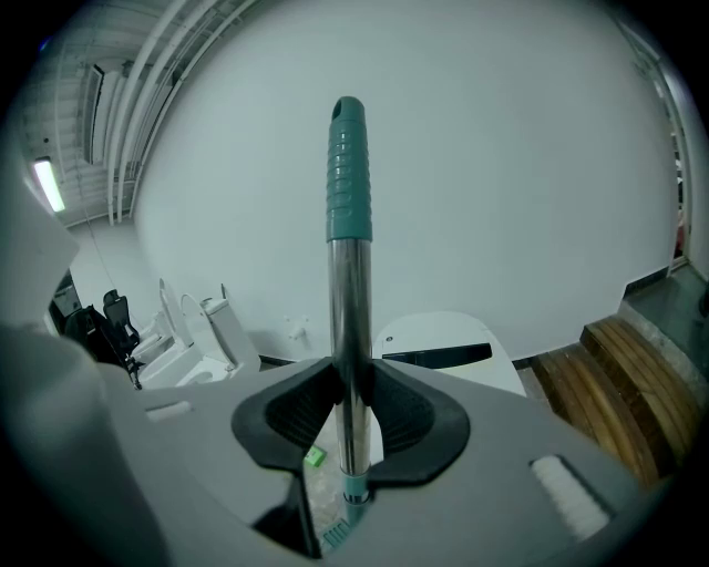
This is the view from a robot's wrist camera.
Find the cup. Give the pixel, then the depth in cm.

This photo doesn't show any cup.

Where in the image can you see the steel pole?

(x=352, y=277)

